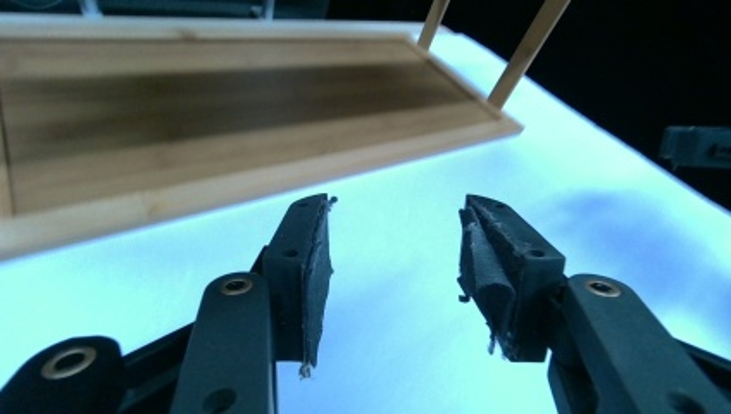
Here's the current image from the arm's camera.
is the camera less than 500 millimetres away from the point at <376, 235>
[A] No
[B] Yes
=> B
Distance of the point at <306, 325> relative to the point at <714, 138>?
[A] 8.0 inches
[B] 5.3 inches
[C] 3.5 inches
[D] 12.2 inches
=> D
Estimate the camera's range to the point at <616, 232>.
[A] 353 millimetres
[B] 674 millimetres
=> A
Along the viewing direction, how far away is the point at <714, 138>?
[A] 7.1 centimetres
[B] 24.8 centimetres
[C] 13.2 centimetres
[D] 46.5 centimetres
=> B
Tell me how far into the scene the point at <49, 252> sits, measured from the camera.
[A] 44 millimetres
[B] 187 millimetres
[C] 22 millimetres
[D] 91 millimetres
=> B
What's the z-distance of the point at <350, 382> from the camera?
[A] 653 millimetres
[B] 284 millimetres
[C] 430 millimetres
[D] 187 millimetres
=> D
